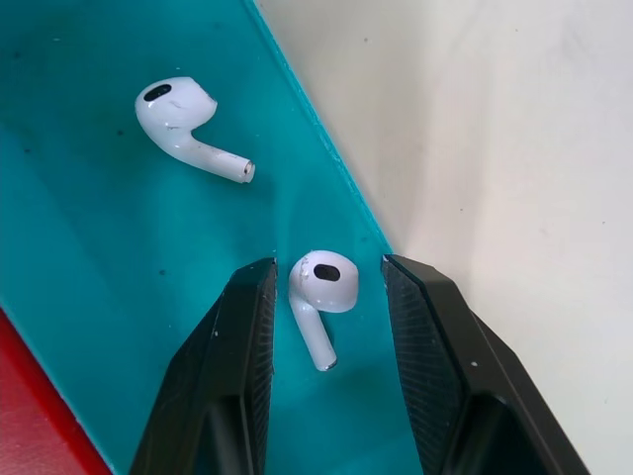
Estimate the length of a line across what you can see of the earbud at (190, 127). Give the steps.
Real size ~ 3.1 cm
Edge pixels: (149, 86), (244, 181)
Size in the image = sqrt((244 - 149)**2 + (181 - 86)**2) = 134 px
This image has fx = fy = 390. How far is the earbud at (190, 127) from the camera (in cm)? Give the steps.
Depth = focal length * real size / size in the image = 390 * 3.1 / 134 = 9.0 cm
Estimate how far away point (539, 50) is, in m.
0.115
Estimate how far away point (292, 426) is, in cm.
10.7
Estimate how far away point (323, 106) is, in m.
0.111
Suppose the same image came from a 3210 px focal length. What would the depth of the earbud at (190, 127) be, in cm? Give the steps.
Depth = focal length * real size / size in the image = 3210 * 3.1 / 134 = 74.3 cm
